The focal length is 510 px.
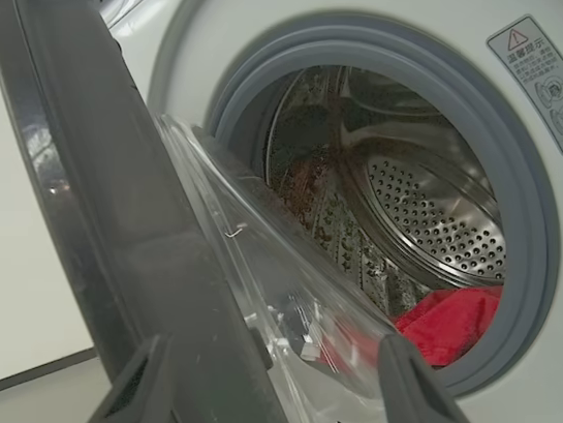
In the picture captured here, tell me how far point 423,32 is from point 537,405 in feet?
0.872

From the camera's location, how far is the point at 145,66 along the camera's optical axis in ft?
1.492

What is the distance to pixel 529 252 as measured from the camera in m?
0.316

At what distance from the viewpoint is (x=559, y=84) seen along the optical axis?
27.7 centimetres

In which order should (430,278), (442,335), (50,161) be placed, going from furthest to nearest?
(430,278), (442,335), (50,161)

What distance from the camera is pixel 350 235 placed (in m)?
0.694

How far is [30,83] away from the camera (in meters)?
0.146

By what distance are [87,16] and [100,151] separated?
6.3cm

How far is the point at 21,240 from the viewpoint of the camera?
148.9cm

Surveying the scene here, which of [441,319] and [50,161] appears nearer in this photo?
[50,161]

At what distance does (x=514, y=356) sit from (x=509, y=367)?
0.044 ft

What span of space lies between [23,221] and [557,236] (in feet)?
4.968

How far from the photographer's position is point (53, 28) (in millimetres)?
169

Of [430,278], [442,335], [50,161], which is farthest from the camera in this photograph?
[430,278]

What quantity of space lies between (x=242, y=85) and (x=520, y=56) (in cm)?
20.7

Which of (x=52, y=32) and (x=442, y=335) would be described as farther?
(x=442, y=335)

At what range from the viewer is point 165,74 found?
1.516 feet

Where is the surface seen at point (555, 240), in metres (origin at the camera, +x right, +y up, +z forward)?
(0.163, -0.018, 0.307)

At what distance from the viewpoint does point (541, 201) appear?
303 millimetres

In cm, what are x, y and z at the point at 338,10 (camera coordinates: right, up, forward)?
(3.6, 13.0, 34.4)

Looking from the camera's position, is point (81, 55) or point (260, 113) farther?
point (260, 113)

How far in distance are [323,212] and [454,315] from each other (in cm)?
28.8

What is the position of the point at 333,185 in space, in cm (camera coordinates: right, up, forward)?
(7.0, 3.4, 70.3)
